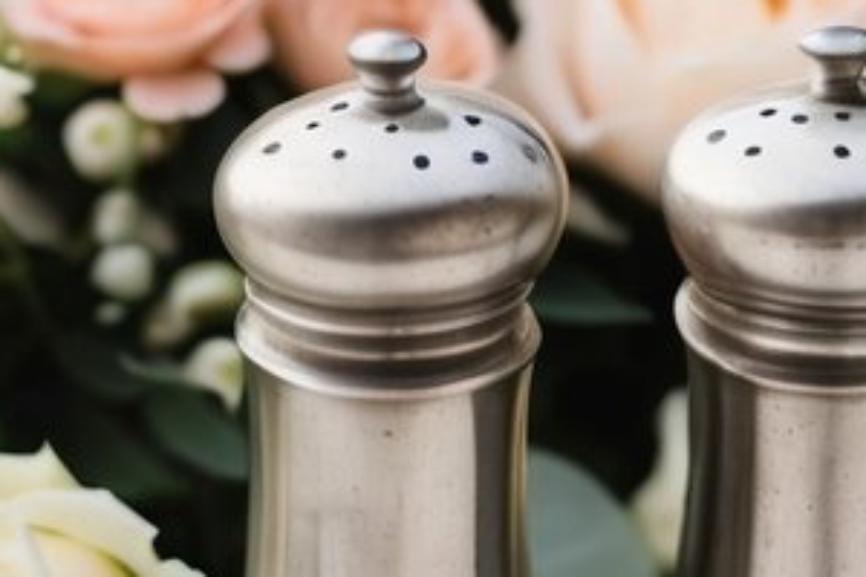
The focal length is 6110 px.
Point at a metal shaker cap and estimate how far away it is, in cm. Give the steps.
Location: (394, 203)
Edges: (215, 203), (564, 203)
Size in pixels = 564 - 215 = 349 px
Actual size ≈ 5.7 cm
Depth = focal length · actual size / size in pixels = 6110 · 5.7 / 349 = 99.8 cm
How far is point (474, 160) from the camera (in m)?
0.99
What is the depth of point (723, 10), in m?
1.13
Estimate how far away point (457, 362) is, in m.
1.00
